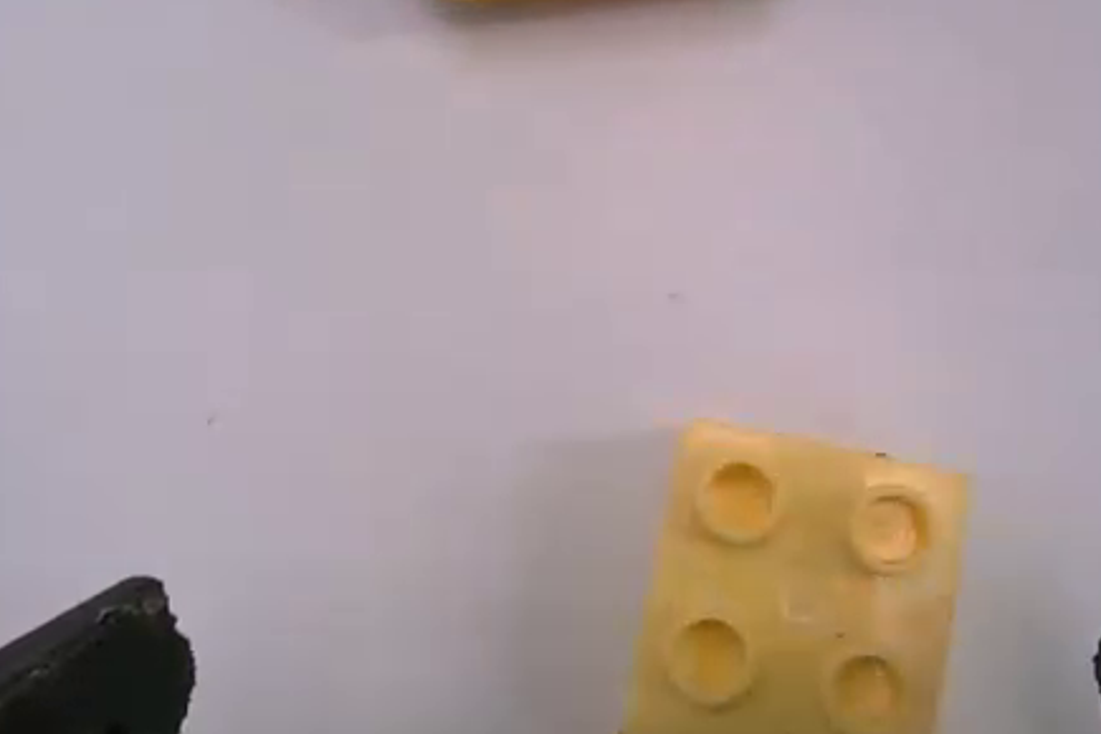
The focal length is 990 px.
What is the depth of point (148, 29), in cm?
15.3
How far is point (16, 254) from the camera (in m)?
0.146
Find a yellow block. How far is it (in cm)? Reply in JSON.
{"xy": [796, 636], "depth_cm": 10.4}
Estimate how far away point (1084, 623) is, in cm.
12.0
